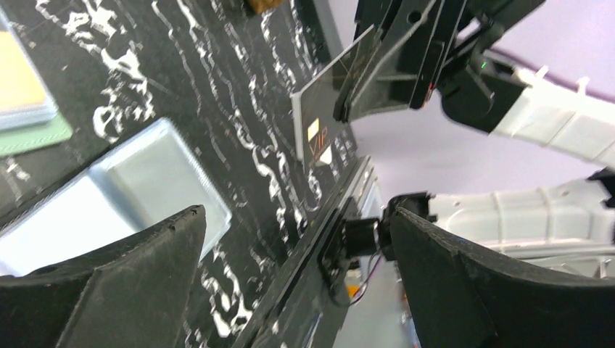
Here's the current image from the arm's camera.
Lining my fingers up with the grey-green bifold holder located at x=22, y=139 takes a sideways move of 14.1 centimeters left.
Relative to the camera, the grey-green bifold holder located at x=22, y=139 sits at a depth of 15.9 centimeters.
